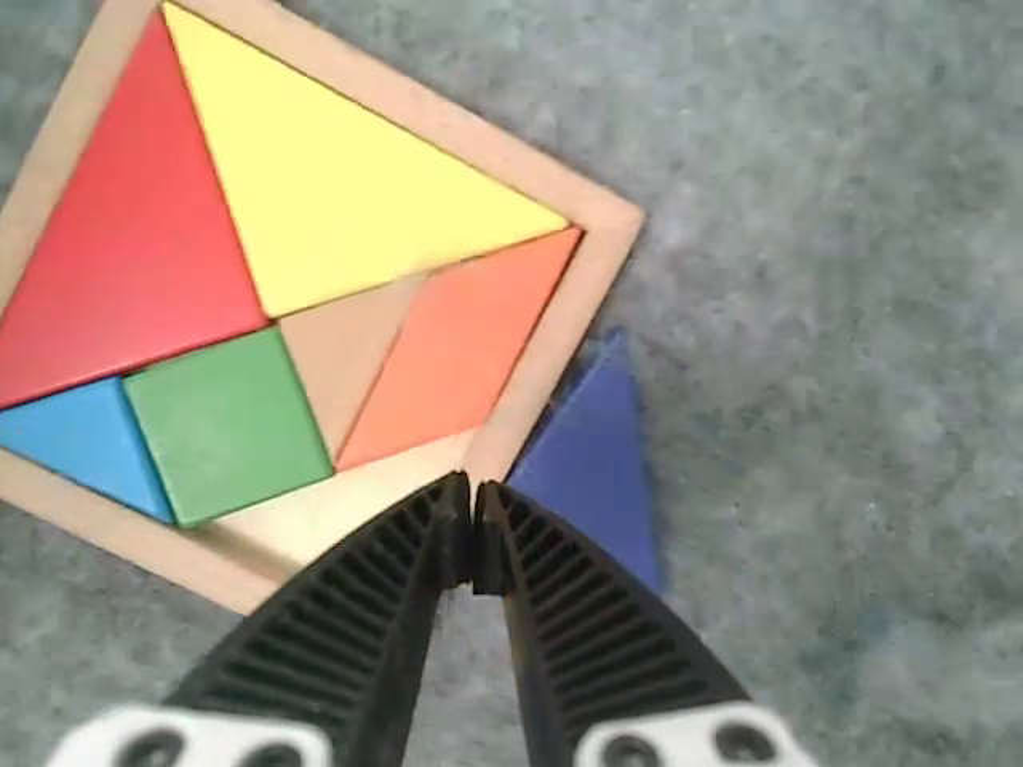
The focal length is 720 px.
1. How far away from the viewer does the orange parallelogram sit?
Around 15.9 cm
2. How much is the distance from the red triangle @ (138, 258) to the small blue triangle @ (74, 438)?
Around 4.1 cm
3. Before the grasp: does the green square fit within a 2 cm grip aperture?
Nope
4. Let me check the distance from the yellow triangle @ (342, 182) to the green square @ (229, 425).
Around 5.8 cm
